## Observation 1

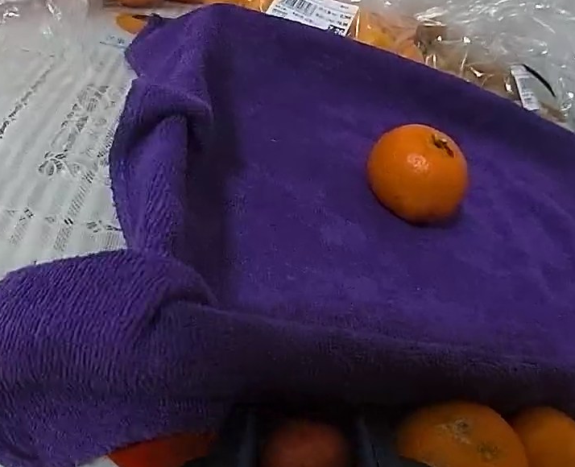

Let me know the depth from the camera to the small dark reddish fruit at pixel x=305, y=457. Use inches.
4.0 in
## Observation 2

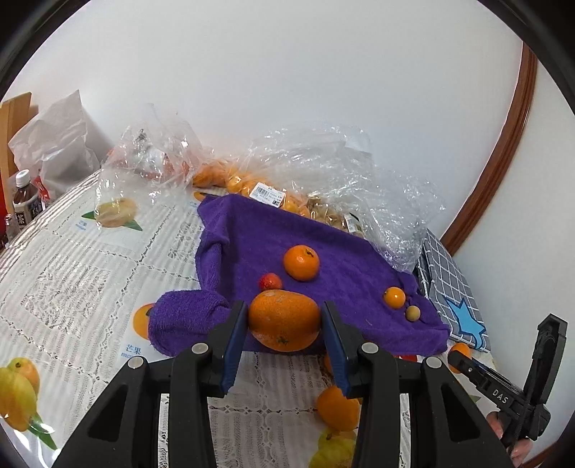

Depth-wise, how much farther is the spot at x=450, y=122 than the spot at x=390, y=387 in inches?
13.4 in
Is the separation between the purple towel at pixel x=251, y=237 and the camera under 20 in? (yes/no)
Yes
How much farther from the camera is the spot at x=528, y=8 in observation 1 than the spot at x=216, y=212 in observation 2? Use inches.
2.8 in
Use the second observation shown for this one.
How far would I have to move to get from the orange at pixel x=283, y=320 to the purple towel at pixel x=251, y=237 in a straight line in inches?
7.8 in
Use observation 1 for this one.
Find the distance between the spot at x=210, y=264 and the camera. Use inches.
6.0 in
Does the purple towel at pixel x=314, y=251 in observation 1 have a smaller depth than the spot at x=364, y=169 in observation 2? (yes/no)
Yes
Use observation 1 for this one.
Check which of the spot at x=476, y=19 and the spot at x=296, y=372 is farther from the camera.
The spot at x=476, y=19
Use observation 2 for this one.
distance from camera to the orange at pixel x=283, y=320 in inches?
4.3 in
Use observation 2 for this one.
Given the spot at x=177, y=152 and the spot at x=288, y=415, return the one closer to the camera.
The spot at x=288, y=415
